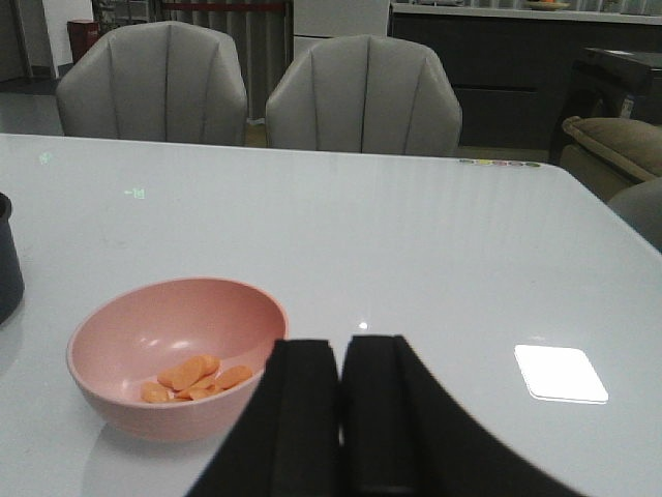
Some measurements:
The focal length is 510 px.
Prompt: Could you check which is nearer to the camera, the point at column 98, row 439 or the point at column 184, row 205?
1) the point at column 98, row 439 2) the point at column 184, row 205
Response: 1) the point at column 98, row 439

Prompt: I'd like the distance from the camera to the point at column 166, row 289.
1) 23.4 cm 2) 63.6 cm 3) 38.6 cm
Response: 3) 38.6 cm

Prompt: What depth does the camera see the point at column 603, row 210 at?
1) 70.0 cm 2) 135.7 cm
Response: 1) 70.0 cm

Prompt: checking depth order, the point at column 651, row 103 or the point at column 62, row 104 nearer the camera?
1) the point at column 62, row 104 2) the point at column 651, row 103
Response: 1) the point at column 62, row 104

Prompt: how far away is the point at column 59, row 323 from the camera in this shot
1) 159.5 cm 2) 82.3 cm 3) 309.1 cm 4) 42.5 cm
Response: 4) 42.5 cm

